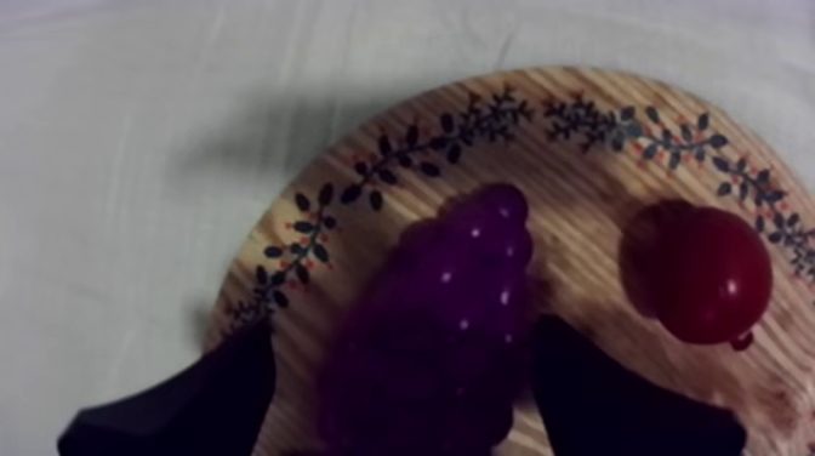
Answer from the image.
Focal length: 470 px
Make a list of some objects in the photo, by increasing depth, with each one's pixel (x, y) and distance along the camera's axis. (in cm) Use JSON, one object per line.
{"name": "red toy tomato", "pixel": [711, 279], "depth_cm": 12.5}
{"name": "purple grape bunch", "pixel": [431, 359], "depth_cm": 12.9}
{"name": "round wooden plate", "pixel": [587, 149], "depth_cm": 16.6}

